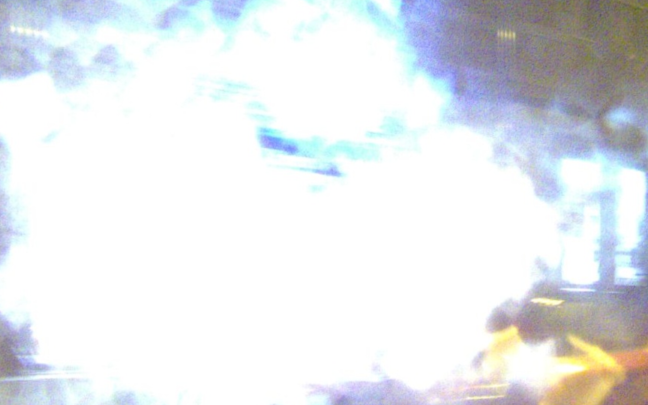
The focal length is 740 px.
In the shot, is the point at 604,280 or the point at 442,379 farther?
the point at 604,280

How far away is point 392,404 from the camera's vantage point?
4.15 metres

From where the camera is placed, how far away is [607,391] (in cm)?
495

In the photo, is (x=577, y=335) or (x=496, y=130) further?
(x=496, y=130)

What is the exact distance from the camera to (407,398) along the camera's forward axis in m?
4.19

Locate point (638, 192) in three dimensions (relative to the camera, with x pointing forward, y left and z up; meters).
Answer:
(11.38, -4.91, 0.16)

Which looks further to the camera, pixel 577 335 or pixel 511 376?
pixel 577 335

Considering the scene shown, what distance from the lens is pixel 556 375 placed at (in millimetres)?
4753

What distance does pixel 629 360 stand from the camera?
5140 millimetres

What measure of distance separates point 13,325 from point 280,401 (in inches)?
137

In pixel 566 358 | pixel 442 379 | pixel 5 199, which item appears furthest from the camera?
pixel 5 199

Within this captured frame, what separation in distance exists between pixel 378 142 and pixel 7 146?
13.1 feet

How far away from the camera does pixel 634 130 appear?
1106 cm

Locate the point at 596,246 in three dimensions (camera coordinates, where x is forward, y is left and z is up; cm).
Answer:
(1073, -404, -62)

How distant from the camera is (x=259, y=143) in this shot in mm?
8133

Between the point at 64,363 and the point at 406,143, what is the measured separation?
4.58 meters

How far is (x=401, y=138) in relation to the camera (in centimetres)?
919

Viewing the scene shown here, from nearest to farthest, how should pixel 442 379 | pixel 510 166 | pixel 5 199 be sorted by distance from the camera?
pixel 442 379 → pixel 5 199 → pixel 510 166

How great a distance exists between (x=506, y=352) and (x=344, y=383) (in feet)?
3.72

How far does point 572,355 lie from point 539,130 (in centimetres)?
571

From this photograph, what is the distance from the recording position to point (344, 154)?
8642mm

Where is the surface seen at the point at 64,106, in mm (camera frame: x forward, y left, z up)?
(7215, 2415, 845)

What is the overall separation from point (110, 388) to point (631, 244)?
811cm
